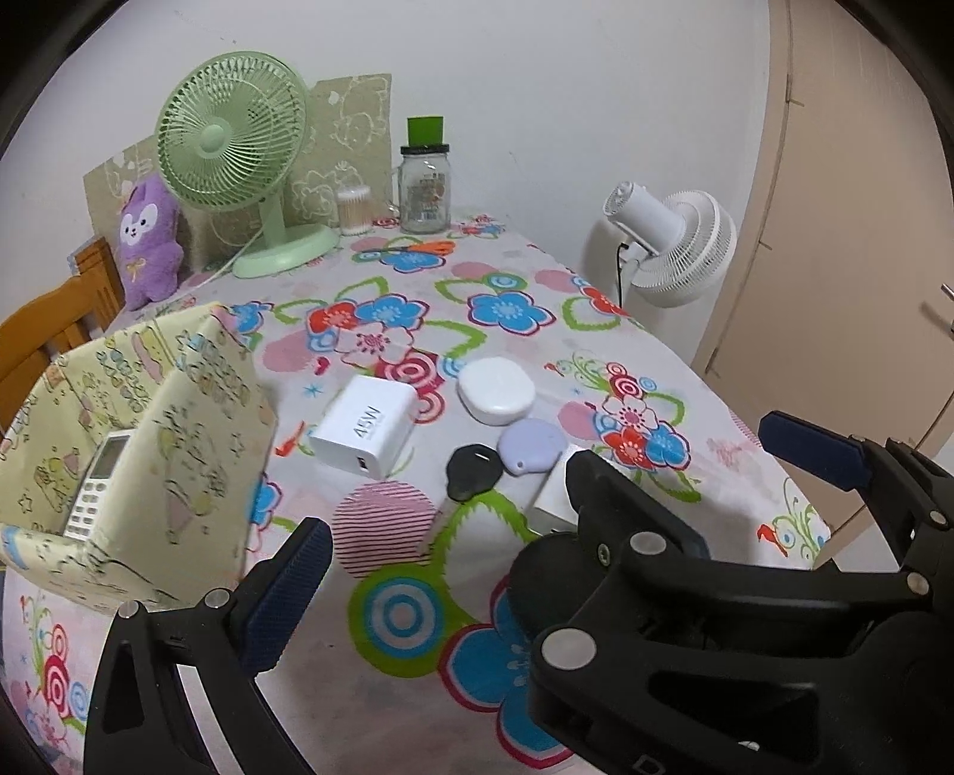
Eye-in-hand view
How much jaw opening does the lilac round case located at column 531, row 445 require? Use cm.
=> About 4.2 cm, judging by the image.
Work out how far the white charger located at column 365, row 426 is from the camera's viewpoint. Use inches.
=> It's roughly 7.6 in from the lens.
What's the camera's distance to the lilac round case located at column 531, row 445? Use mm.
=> Close to 209 mm.
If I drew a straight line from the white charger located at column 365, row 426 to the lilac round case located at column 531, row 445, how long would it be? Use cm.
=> About 9.4 cm.
